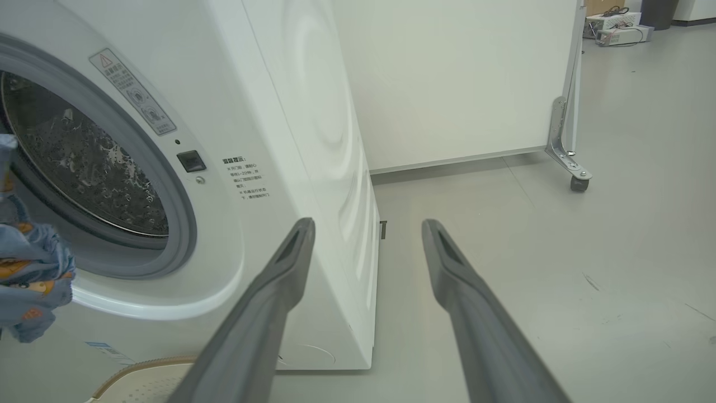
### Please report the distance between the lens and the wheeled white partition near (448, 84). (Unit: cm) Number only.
75.9

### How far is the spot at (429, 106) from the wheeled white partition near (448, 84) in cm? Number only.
7.3

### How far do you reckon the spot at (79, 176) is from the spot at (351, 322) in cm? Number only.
52.9

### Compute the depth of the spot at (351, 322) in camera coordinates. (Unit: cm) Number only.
39.7

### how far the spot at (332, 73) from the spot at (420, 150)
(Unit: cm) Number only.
48.4

